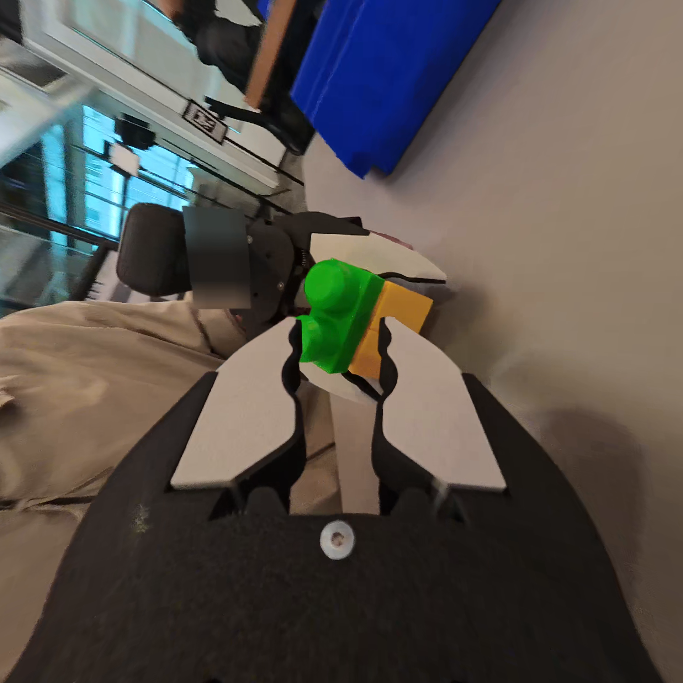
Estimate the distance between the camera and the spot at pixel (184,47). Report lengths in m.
Looks like 3.658 m.
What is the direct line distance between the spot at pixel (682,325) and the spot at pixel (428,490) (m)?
Approximately 0.127 m.
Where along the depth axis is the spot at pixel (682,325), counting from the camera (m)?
Somewhere near 0.110 m.
